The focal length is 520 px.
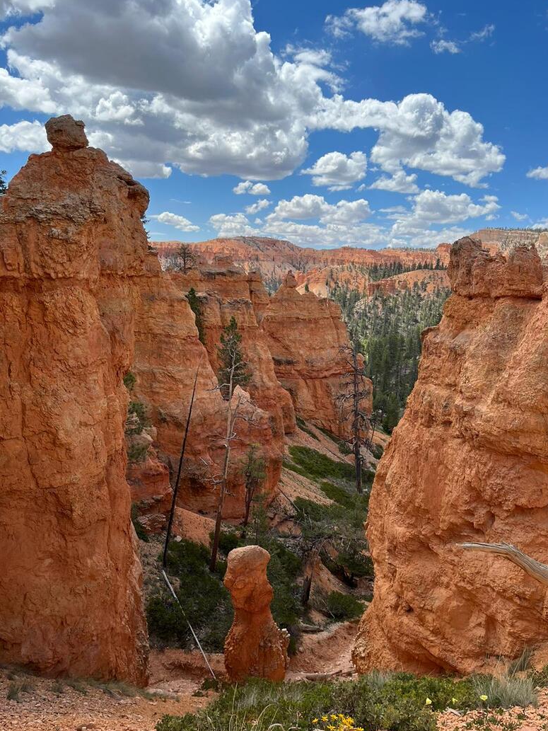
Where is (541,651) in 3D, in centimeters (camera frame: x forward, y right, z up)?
(739, 389, -415)

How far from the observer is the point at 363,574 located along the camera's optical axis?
23.2 metres

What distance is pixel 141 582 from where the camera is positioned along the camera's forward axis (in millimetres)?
13326

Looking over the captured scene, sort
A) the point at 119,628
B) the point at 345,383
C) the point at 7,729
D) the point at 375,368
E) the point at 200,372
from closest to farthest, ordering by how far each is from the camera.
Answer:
the point at 7,729 → the point at 119,628 → the point at 200,372 → the point at 345,383 → the point at 375,368

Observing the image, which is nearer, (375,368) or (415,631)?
(415,631)

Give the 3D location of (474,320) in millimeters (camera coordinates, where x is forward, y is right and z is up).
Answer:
(10117, 3914, 881)

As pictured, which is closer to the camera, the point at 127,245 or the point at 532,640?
the point at 532,640

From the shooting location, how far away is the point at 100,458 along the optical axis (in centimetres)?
1078

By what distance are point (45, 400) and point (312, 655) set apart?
11.9 m

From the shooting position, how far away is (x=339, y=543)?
21.9m

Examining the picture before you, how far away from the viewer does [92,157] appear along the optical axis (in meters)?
11.6

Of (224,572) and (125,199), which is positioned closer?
(125,199)

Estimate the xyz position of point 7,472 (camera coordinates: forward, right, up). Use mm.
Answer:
(9525, -4853, -1950)

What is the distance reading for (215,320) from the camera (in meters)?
34.7

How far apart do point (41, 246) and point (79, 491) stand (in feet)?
15.5

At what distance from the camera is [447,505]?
30.1 feet

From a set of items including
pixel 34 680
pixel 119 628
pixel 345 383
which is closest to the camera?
pixel 34 680

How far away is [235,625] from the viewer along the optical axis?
12.6 m

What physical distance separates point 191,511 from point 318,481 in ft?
39.0

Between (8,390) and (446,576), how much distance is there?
852cm

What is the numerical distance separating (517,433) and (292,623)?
38.9ft

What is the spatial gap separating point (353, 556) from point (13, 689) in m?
17.3

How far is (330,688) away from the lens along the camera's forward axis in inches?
307
